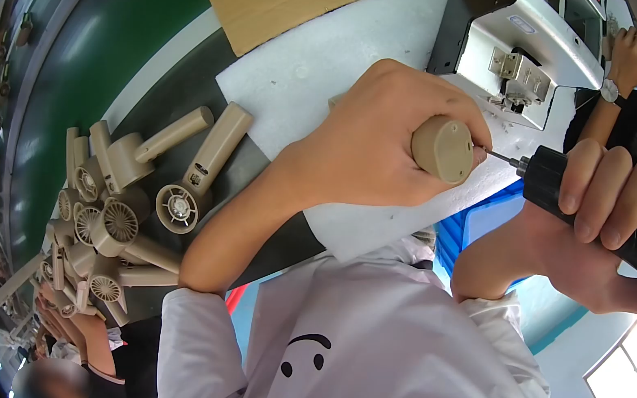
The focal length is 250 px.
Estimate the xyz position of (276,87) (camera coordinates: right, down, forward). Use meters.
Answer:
(-0.045, -0.117, 0.244)

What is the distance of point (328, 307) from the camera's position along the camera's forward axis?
27.1cm

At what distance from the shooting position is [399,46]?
0.715ft

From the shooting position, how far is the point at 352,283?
0.326 meters

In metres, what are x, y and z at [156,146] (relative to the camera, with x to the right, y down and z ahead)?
(-0.189, -0.058, 0.242)

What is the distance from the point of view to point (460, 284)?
0.289 metres

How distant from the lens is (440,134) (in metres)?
0.101

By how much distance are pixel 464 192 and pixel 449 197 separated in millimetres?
21

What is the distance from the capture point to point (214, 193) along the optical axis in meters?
0.298

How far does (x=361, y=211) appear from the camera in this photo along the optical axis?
296 mm

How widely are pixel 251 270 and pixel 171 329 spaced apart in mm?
164

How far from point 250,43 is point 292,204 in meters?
0.185

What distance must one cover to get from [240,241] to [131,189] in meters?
0.219

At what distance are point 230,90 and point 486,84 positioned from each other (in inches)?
10.04

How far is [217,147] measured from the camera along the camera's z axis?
0.797 feet

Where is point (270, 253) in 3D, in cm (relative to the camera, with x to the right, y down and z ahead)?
(-6.7, 7.6, 34.1)

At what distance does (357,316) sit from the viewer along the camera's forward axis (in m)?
0.257
